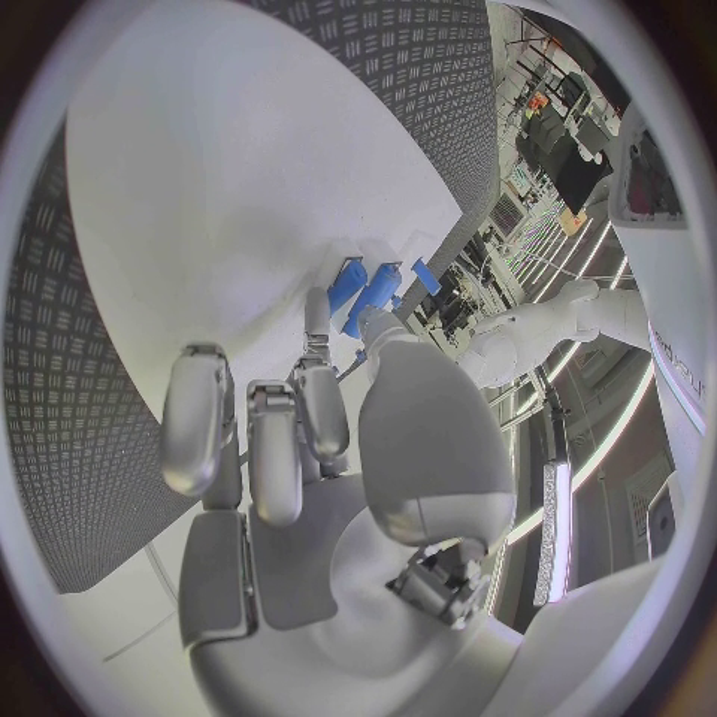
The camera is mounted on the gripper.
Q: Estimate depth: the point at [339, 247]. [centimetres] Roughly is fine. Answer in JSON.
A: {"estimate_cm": 12}
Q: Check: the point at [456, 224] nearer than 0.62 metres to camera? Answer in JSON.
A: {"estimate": true}
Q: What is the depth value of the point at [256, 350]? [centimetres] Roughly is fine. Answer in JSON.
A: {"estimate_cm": 13}
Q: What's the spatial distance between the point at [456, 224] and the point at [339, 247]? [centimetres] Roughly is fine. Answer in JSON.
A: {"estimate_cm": 30}
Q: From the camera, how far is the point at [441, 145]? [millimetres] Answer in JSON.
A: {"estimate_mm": 111}
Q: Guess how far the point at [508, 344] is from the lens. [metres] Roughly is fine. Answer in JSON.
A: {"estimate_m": 0.31}
